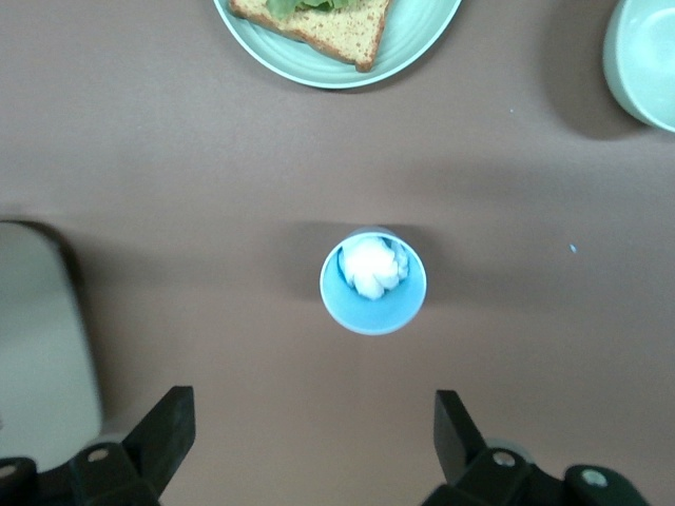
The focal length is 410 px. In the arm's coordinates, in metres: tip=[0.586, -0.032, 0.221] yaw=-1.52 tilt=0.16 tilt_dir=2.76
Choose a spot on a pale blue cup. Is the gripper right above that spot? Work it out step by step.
Pale blue cup: at (366, 316)
Going straight down, the gripper lands at: (343, 278)
Offset right in the image ≈ 0.020 m
Offset up in the image ≈ -0.023 m
Image right, in the arm's axes = (cos(yaw), sin(yaw)) = (cos(-1.52), sin(-1.52)) = (0.051, -0.999)
Image up, in the arm's axes = (-sin(yaw), cos(yaw)) = (0.999, 0.051)
Move = offset right × image right + offset up × image up = 0.020 × (0.051, -0.999) + (-0.023) × (0.999, 0.051) = (-0.022, -0.021) m
New position = tip + move = (0.586, -0.032) + (-0.022, -0.021) = (0.564, -0.053) m
Distance to move = √((-0.022)² + (-0.021)²) = 0.030 m
Lined up (within 0.02 m)? 0.030 ≥ 0.02, so no
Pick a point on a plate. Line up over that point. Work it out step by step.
Plate: at (416, 21)
Going straight down, the gripper lands at: (343, 278)
Offset right in the image ≈ 0.060 m
Offset up in the image ≈ 0.203 m
Image right, in the arm's axes = (cos(yaw), sin(yaw)) = (cos(-1.52), sin(-1.52)) = (0.051, -0.999)
Image up, in the arm's axes = (-sin(yaw), cos(yaw)) = (0.999, 0.051)
Move = offset right × image right + offset up × image up = 0.060 × (0.051, -0.999) + 0.203 × (0.999, 0.051) = (0.206, -0.050) m
New position = tip + move = (0.586, -0.032) + (0.206, -0.050) = (0.792, -0.082) m
Distance to move = √(0.206² + (-0.050)²) = 0.212 m
Already lined up (within 0.02 m)? 0.212 ≥ 0.02, so no
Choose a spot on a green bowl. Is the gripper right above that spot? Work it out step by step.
Green bowl: at (638, 55)
Going straight down, the gripper lands at: (343, 278)
Offset right in the image ≈ 0.229 m
Offset up in the image ≈ 0.173 m
Image right, in the arm's axes = (cos(yaw), sin(yaw)) = (cos(-1.52), sin(-1.52)) = (0.051, -0.999)
Image up, in the arm's axes = (-sin(yaw), cos(yaw)) = (0.999, 0.051)
Move = offset right × image right + offset up × image up = 0.229 × (0.051, -0.999) + 0.173 × (0.999, 0.051) = (0.185, -0.220) m
New position = tip + move = (0.586, -0.032) + (0.185, -0.220) = (0.771, -0.252) m
Distance to move = √(0.185² + (-0.220)²) = 0.287 m
Lined up (within 0.02 m)? 0.287 ≥ 0.02, so no
